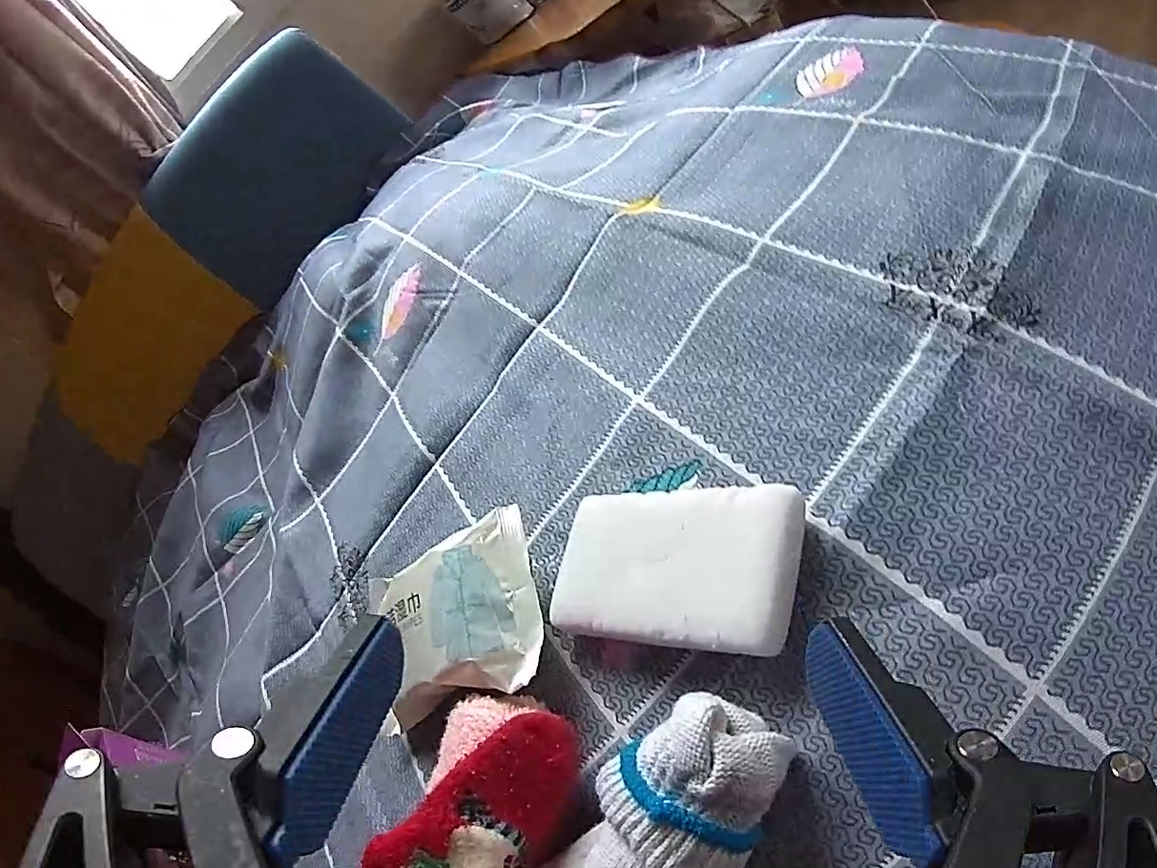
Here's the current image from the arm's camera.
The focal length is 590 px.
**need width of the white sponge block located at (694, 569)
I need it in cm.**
Around 5.7 cm across.

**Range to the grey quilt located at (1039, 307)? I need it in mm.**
The camera is 176 mm from the grey quilt located at (1039, 307).

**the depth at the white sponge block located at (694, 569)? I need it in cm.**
It's 19.9 cm away.

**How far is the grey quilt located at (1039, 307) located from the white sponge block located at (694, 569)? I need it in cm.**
Around 17.1 cm, point to point.

